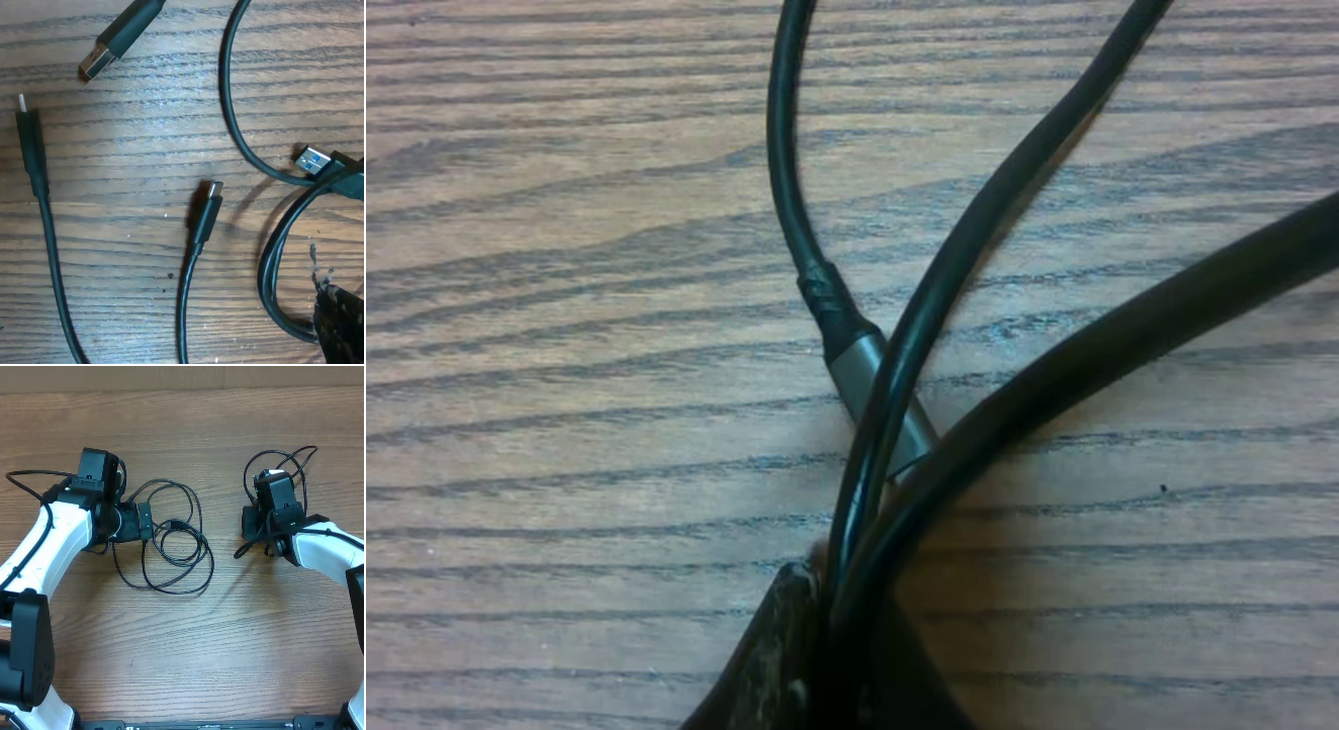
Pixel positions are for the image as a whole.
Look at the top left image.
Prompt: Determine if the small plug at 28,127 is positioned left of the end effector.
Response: yes

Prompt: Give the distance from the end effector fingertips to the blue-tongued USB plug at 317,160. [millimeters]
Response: The blue-tongued USB plug at 317,160 lies roughly 105 mm from the fingertips.

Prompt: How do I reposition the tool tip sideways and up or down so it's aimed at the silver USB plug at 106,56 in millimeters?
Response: Aiming the tool tip at the silver USB plug at 106,56 without moving forward requires 20 mm left and 60 mm up.

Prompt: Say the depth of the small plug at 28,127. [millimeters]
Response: In this image, the depth of the small plug at 28,127 is roughly 129 mm.

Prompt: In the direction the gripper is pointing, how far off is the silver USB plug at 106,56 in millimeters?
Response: The silver USB plug at 106,56 lies ahead of the gripper tips, along the gripper axis, by 65 mm.

